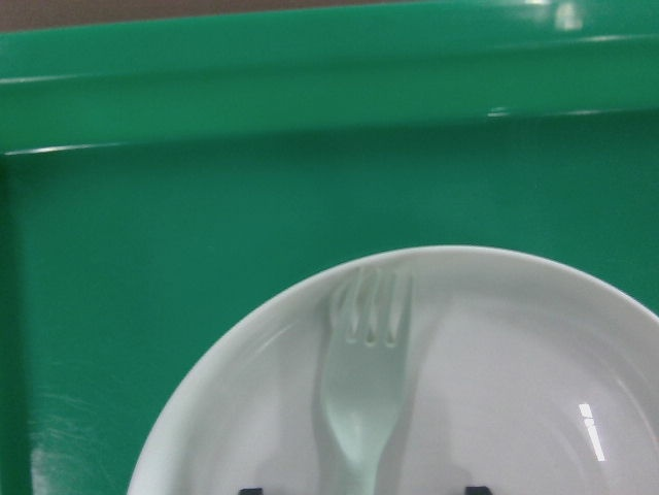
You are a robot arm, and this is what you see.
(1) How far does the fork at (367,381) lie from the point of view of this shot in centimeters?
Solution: 15.2 cm.
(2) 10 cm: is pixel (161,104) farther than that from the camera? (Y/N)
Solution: Y.
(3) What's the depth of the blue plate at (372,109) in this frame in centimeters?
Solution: No blue plate in view, so I can't say.
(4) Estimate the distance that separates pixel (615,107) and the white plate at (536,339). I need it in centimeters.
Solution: 8.0 cm.
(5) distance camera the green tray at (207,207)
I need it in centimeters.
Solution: 15.6 cm.
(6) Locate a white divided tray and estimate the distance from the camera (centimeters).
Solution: No white divided tray in view, so I can't say.
